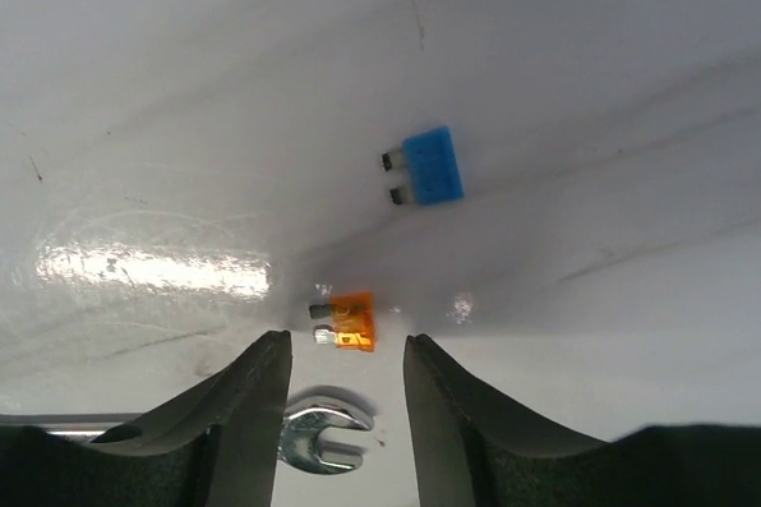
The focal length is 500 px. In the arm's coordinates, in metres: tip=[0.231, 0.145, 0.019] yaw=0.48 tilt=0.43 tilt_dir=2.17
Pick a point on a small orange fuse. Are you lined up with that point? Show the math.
Small orange fuse: pixel (350, 331)
Going straight down, the gripper lands at: (338, 332)
Offset right in the picture: about 0.003 m
Offset up in the picture: about 0.001 m
Picture right, in the arm's axes = (cos(yaw), sin(yaw)) = (cos(0.48), sin(0.48)) = (0.887, 0.462)
Picture up, in the arm's axes = (-sin(yaw), cos(yaw)) = (-0.462, 0.887)
Move = offset right * picture right + offset up * picture up = 0.003 * (0.887, 0.462) + 0.001 * (-0.462, 0.887) = (0.002, 0.002) m
Goal = tip + move = (0.231, 0.145) + (0.002, 0.002) = (0.233, 0.147) m
Length of the move = sqrt(0.002^2 + 0.002^2) = 0.003 m
Lined up (within 0.02 m)? 0.003 < 0.02, so yes
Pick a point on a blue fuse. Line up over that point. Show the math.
Blue fuse: pixel (427, 152)
Going straight down, the gripper lands at: (338, 332)
Offset right in the picture: about 0.023 m
Offset up in the picture: about 0.056 m
Picture right, in the arm's axes = (cos(yaw), sin(yaw)) = (cos(0.48), sin(0.48)) = (0.887, 0.462)
Picture up, in the arm's axes = (-sin(yaw), cos(yaw)) = (-0.462, 0.887)
Move = offset right * picture right + offset up * picture up = 0.023 * (0.887, 0.462) + 0.056 * (-0.462, 0.887) = (-0.005, 0.060) m
Goal = tip + move = (0.231, 0.145) + (-0.005, 0.060) = (0.226, 0.205) m
Length of the move = sqrt((-0.005)^2 + 0.060^2) = 0.060 m
Lined up already (within 0.02 m)? 0.060 >= 0.02, so no
